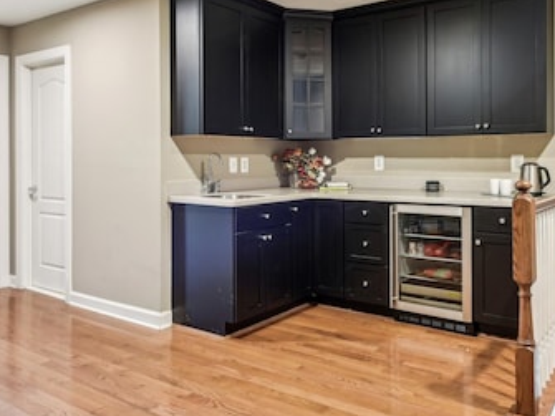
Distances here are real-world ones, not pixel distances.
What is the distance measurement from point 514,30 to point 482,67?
339mm

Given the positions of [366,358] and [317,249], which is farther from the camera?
[317,249]

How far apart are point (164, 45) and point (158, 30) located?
0.12 metres

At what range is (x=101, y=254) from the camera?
4334 mm

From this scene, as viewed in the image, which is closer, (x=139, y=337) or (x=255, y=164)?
(x=139, y=337)

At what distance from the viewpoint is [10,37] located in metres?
5.13

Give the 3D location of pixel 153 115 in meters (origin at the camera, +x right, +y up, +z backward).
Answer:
(-0.92, 0.71, -3.86)

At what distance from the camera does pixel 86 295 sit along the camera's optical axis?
449cm

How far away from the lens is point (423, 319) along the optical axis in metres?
3.87

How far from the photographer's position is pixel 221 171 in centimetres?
437

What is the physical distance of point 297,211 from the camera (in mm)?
4167

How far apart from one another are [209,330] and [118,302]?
0.88m

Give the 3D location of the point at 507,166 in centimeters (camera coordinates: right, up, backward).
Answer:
(187, 34, -396)

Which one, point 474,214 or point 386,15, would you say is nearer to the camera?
point 474,214

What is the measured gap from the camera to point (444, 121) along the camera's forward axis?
156 inches

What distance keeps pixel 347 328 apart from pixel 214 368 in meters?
1.11

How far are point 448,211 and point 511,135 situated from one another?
839 mm

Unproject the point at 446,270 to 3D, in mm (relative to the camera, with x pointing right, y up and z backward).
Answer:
(1297, -474, -3830)

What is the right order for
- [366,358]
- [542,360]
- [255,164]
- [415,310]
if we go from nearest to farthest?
[542,360], [366,358], [415,310], [255,164]

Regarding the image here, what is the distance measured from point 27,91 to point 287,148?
2602mm

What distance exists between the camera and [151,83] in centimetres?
386

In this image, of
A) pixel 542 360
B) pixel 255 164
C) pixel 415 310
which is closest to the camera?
pixel 542 360

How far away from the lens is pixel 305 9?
4.41 meters
